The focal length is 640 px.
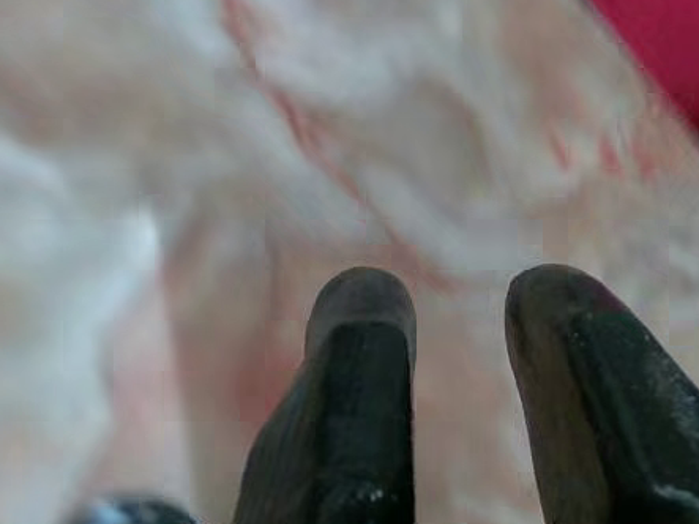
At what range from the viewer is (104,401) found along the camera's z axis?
150mm

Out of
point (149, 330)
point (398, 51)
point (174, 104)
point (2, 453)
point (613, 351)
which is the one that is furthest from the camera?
point (398, 51)

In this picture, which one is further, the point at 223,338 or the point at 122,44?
the point at 122,44

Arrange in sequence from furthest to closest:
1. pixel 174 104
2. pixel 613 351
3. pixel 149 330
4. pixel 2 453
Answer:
1. pixel 174 104
2. pixel 149 330
3. pixel 2 453
4. pixel 613 351

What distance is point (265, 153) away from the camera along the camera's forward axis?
0.216 meters

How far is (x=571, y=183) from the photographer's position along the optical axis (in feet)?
0.806

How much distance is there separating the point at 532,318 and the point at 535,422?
1.4cm

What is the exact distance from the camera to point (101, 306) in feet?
0.544

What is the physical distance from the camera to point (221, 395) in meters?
0.159

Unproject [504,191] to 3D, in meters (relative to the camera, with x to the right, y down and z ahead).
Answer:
(0.057, -0.026, 0.233)

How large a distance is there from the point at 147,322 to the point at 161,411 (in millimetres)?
26

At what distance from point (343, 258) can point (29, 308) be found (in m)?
0.088

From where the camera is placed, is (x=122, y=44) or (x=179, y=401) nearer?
(x=179, y=401)

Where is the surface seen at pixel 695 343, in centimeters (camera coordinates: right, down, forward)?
(11.9, 2.8, 21.2)

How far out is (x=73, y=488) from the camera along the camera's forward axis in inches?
5.37

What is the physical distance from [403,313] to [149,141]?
14.3 centimetres

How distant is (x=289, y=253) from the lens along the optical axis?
0.192 m

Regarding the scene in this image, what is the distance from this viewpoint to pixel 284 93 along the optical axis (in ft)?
0.777

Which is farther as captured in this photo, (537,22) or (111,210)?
(537,22)

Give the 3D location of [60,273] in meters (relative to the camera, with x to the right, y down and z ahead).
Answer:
(-0.077, 0.003, 0.169)

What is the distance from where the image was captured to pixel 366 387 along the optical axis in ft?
0.216

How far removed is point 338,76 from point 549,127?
0.091m

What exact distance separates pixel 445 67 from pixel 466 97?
19 millimetres
